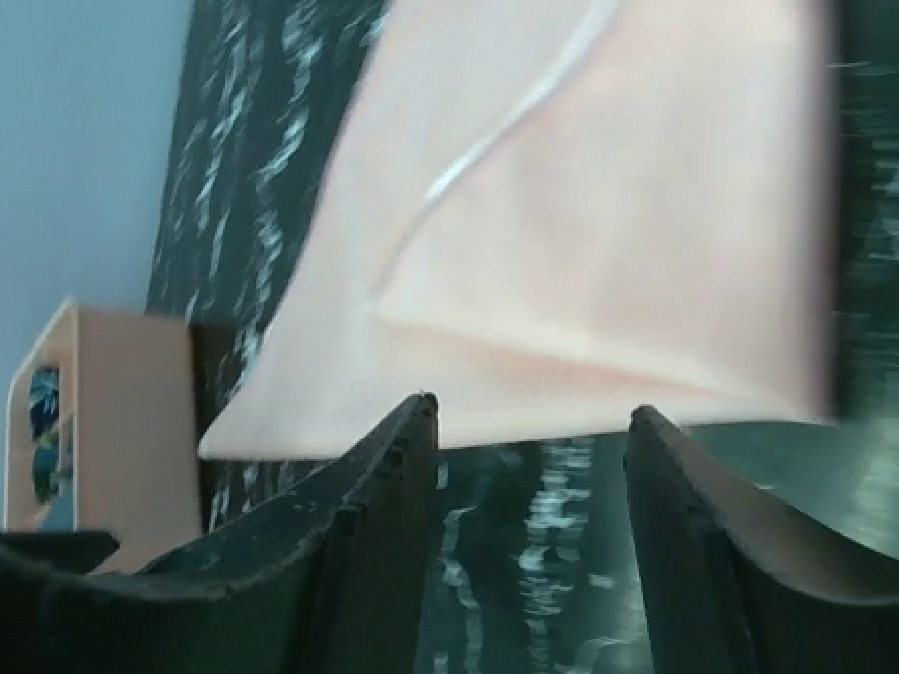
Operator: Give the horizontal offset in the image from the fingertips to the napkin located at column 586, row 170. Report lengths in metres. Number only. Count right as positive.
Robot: 0.022
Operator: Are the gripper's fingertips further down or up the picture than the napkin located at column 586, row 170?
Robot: down
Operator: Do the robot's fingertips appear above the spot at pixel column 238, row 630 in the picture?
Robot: yes
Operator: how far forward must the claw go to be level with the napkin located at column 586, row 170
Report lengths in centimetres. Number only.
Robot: 14.4
